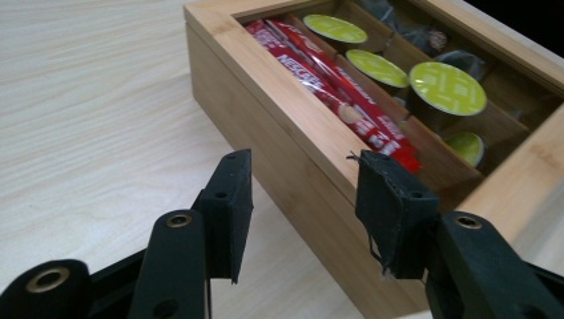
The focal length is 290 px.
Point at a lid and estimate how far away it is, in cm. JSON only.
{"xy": [443, 84], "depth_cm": 19.9}
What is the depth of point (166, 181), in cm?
21.3
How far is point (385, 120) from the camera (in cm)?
18.5
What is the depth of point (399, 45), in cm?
24.2
